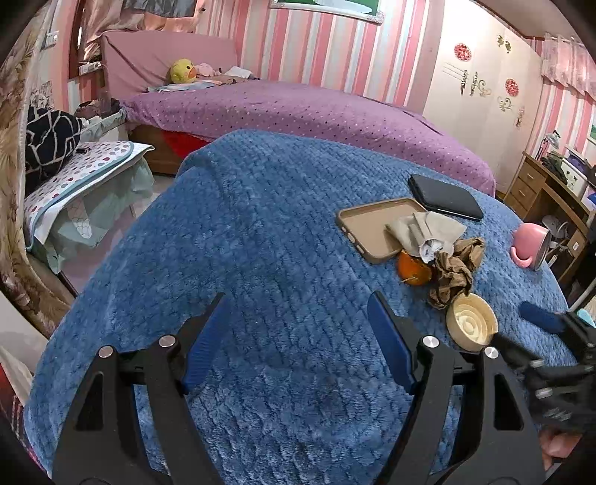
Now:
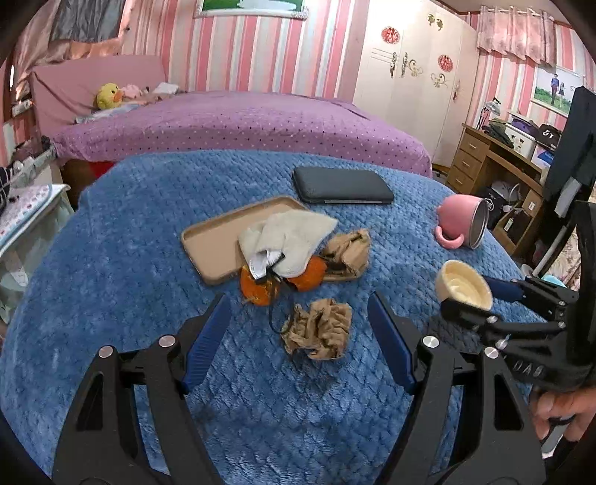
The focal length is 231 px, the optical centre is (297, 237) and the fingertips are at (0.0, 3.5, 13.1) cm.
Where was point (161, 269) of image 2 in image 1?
[325, 242]
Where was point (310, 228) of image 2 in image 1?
[447, 229]
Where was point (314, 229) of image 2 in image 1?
[451, 230]
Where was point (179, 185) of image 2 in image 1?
[313, 167]
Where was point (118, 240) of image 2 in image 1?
[263, 207]
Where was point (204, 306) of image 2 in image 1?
[372, 281]
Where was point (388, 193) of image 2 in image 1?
[479, 211]
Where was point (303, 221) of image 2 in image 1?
[441, 222]
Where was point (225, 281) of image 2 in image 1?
[383, 261]
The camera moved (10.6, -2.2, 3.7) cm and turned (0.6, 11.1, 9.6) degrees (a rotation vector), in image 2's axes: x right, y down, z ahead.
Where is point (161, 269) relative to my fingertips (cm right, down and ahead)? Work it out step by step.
In image 1: (325, 242)
Lens distortion: too large to triangulate
Depth by eye ≈ 18.0 cm
Right of the camera ≈ -12.3 cm
Down from the camera ≈ 2.9 cm
From the fingertips = (right, down, depth) − fingertips = (-12.3, 2.9, 18.0) − (0.0, 3.5, 13.1) = (-12.3, -0.6, 4.9) cm
Between the fingers? no
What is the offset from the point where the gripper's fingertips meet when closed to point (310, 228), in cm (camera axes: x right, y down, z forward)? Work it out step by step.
In image 1: (447, 229)
Lens distortion: too large to triangulate
Depth by eye ≈ 20.4 cm
Right of the camera = (x − centre x) × depth ÷ focal length = (310 − 297) × 20.4 ÷ 231 = 1.1 cm
Down from the camera = (y − centre y) × depth ÷ focal length = (228 − 237) × 20.4 ÷ 231 = -0.8 cm
From the fingertips = (right, down, depth) − fingertips = (1.1, -0.8, 20.4) − (0.0, 3.5, 13.1) = (1.1, -4.3, 7.3) cm
Between the fingers? no
